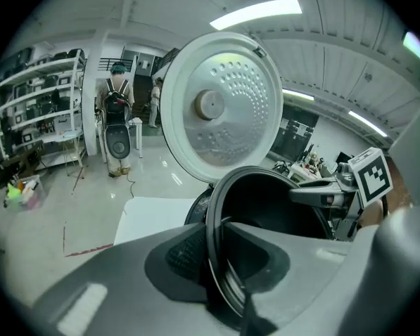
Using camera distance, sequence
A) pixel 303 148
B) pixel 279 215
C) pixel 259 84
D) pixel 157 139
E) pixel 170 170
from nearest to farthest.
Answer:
pixel 259 84 → pixel 279 215 → pixel 170 170 → pixel 157 139 → pixel 303 148

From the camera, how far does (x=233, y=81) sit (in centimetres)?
13.6

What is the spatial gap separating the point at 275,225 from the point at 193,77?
11.14 inches

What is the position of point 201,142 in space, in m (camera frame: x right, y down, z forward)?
(-0.013, -0.038, 0.159)

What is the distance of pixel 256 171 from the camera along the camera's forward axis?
165 mm

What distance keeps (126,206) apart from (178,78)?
42.0 centimetres

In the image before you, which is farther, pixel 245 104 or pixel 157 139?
pixel 157 139

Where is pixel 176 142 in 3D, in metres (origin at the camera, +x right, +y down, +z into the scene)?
(-0.041, -0.032, 0.127)

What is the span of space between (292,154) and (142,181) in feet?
16.607

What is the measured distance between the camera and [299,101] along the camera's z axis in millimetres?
2812

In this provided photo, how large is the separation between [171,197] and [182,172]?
0.667m

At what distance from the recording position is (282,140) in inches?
153.28

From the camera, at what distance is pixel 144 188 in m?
1.352

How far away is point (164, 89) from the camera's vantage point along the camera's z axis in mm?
91

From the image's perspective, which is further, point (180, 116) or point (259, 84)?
point (259, 84)

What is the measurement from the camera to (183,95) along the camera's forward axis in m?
0.109

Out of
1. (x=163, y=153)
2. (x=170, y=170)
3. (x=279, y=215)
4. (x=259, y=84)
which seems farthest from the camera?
(x=163, y=153)

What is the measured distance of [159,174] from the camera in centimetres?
171.0

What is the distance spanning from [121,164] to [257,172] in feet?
6.297

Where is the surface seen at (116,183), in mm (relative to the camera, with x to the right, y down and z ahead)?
(-1347, 221, 1252)

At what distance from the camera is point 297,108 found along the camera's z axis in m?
3.163

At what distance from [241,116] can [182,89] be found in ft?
0.371

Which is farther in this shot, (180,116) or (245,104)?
(245,104)
